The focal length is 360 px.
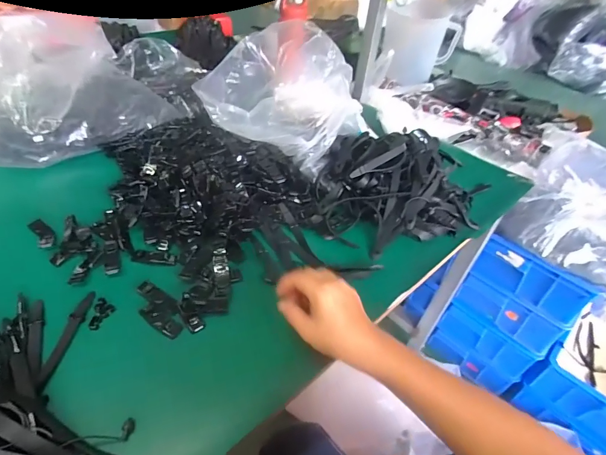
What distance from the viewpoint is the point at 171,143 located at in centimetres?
65.4

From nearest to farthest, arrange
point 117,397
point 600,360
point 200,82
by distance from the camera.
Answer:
point 117,397 < point 200,82 < point 600,360

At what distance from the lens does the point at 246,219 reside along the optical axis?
0.575 meters

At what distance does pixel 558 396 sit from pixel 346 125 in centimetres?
97.4

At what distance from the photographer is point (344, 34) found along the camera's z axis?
1.417m

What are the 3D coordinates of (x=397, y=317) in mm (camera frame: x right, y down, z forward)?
(320, 305, 1229)

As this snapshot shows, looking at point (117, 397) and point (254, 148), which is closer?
point (117, 397)

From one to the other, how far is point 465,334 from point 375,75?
0.831 metres

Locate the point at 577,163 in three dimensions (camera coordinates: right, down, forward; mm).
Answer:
(813, -188, 1067)

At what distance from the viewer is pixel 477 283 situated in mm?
1029

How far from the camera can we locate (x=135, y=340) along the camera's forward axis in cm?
42.7

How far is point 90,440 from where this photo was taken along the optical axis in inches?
13.66

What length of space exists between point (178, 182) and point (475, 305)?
922 millimetres

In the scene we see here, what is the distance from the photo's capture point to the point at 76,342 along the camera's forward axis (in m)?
0.414

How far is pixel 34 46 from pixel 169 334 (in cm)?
65.0

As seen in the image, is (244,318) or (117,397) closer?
(117,397)

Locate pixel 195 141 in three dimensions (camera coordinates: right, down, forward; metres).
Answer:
(-0.196, -0.156, 0.653)

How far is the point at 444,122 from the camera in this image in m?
0.910

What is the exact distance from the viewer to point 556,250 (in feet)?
2.858

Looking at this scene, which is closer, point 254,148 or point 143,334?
point 143,334

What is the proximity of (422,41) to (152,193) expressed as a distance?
1063 millimetres

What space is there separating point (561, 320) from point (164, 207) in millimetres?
963

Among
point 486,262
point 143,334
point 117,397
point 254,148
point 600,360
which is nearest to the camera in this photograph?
point 117,397
